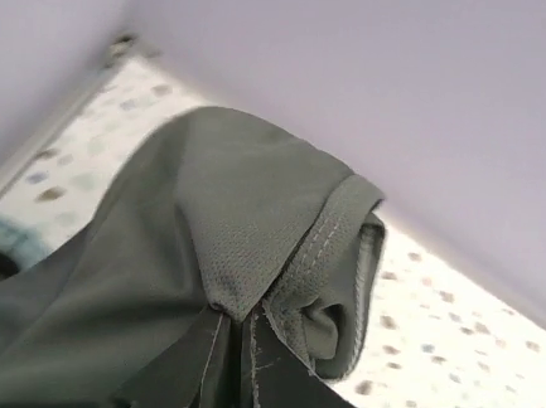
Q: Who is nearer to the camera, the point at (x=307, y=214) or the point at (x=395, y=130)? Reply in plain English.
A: Looks like the point at (x=307, y=214).
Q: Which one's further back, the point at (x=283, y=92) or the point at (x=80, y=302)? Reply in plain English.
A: It's the point at (x=283, y=92).
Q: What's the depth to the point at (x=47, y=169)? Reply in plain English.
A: That's 55.5 cm.
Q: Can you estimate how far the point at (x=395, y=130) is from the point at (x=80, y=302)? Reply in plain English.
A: That's roughly 57.8 cm.
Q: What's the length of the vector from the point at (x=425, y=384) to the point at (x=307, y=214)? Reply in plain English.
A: 60.0 cm
